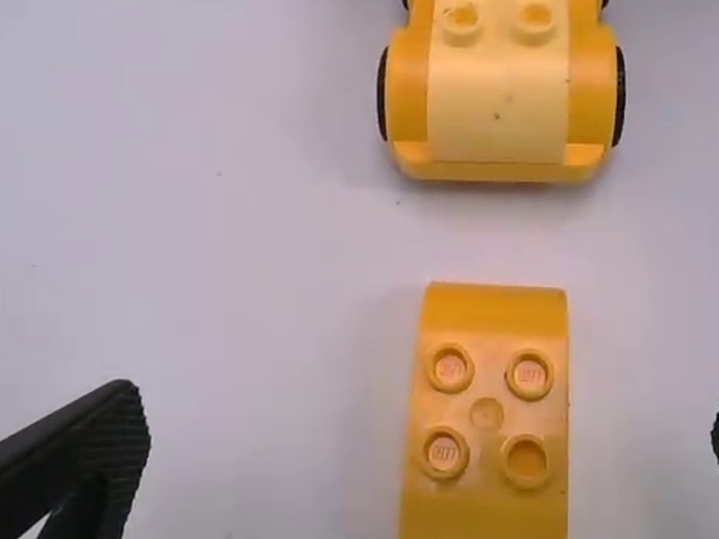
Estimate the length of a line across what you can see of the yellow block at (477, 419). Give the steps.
True size: about 3.0 cm
Endpoints: (409, 419), (566, 421)
Size in pixels = sqrt((566 - 409)^2 + (421 - 419)^2) = 157 px
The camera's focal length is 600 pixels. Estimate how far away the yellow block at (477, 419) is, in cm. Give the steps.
Distance = focal length * true size / size in pixels = 600 * 3.0 / 157 = 11.5 cm
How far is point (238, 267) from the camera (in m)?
0.159
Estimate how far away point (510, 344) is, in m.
0.120
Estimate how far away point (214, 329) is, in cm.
15.2
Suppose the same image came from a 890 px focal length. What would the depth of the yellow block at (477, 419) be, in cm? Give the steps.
Distance = focal length * true size / size in pixels = 890 * 3.0 / 157 = 17.0 cm
